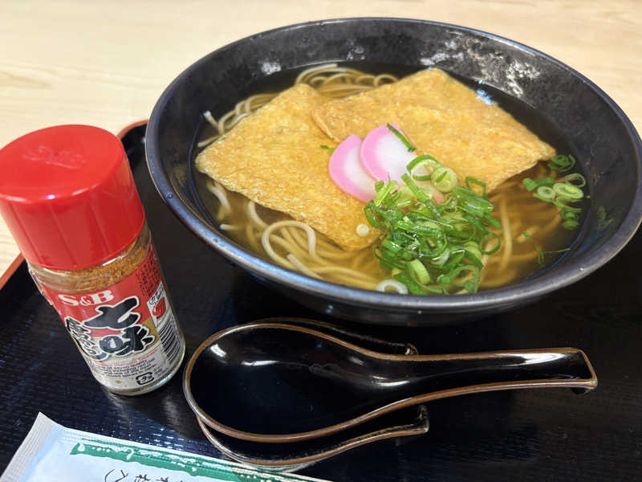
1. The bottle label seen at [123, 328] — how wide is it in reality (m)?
Around 0.039 metres across.
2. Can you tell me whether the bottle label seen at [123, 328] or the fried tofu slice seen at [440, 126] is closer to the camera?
The bottle label is in front.
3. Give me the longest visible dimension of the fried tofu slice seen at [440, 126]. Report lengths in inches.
4.9 inches.
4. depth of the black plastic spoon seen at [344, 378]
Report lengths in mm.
226 millimetres, roughly.
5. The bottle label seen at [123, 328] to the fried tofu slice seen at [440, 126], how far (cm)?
My estimate is 18.9 centimetres.
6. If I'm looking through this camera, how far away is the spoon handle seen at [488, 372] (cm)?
21.2 centimetres, roughly.
